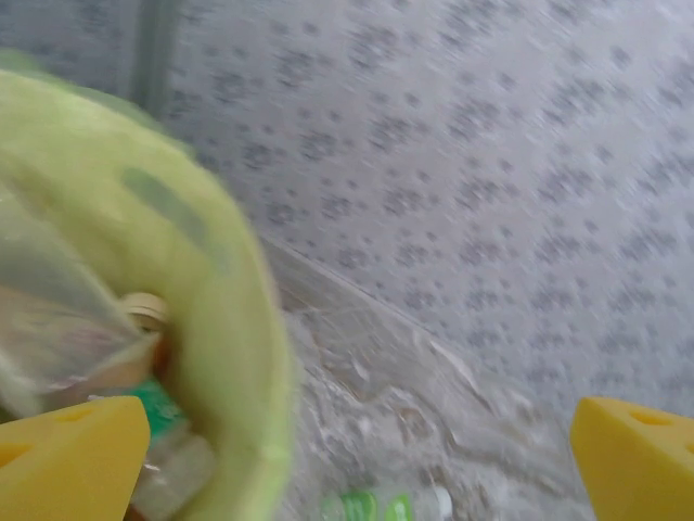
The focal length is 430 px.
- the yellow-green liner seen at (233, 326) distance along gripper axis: 10.6 centimeters
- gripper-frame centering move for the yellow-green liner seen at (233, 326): 6.1 centimeters to the left / 4.8 centimeters down
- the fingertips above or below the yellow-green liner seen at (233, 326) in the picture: below
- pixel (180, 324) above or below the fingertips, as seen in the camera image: above
